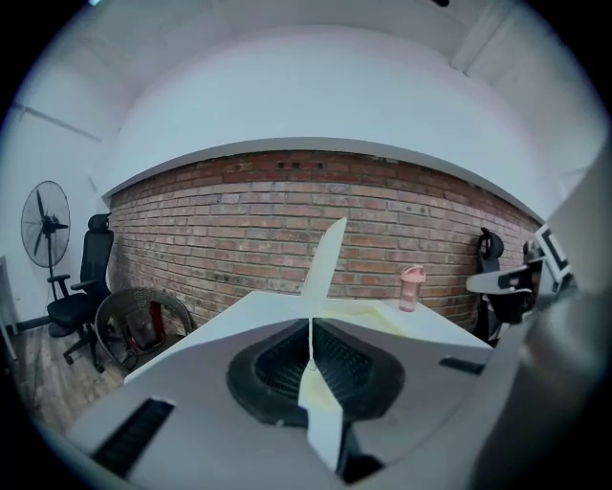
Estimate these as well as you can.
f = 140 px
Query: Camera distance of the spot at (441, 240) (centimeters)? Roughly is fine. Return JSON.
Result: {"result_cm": 58}
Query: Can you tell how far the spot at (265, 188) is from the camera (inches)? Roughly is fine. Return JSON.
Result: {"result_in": 26}
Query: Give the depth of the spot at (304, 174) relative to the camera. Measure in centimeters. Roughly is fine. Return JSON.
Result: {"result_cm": 64}
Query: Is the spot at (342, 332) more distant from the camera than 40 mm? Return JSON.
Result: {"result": true}
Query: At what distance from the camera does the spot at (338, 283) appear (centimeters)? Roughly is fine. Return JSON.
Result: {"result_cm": 63}
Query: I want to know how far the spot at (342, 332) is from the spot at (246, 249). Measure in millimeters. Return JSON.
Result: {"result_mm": 658}
